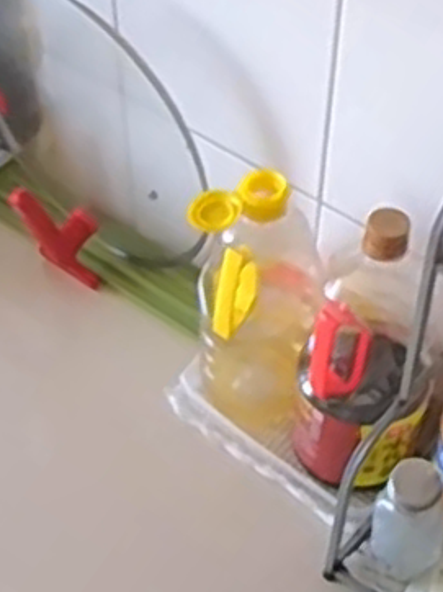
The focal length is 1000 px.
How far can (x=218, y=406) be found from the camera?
103.5 cm

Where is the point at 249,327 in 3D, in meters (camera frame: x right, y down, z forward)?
(0.029, 0.034, 1.041)

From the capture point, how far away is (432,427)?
0.890 meters

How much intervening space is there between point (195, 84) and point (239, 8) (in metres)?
0.110

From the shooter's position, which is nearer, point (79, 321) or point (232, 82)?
point (232, 82)

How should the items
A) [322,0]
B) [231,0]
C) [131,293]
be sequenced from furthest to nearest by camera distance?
[131,293] → [231,0] → [322,0]

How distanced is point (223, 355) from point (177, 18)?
329mm

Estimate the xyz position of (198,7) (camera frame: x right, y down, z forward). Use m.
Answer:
(-0.021, -0.259, 0.950)

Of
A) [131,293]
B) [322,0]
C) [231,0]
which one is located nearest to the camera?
[322,0]

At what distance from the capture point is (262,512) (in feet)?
3.140

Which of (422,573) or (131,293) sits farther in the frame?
(131,293)

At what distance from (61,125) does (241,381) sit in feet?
1.209

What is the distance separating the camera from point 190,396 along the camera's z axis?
3.300ft

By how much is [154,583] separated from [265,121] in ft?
1.534

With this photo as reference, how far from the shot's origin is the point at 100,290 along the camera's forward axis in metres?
1.162

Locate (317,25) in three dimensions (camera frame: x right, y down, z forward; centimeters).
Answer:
(7.8, -21.6, 84.2)

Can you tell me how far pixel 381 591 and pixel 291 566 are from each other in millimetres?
92

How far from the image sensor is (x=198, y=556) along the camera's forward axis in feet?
3.231

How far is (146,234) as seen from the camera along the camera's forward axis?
116.8 centimetres

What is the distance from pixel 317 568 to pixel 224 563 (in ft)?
0.335

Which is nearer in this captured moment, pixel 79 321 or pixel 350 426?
pixel 350 426

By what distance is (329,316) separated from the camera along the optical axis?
0.809 m

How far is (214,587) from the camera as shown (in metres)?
0.950
